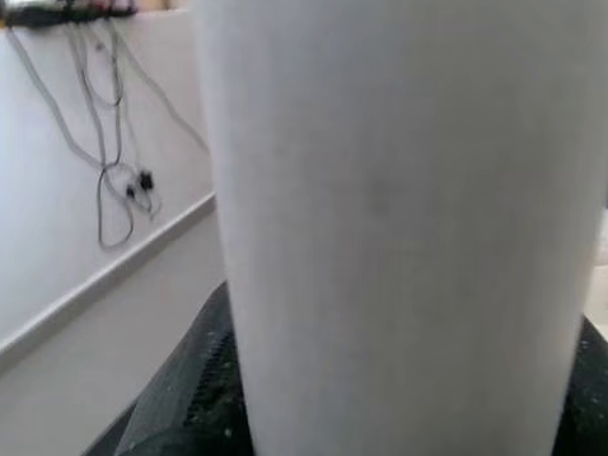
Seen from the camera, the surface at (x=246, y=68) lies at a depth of 0.05 metres.
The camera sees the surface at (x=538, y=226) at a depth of 0.05 metres.
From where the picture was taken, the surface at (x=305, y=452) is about 0.06 metres away.
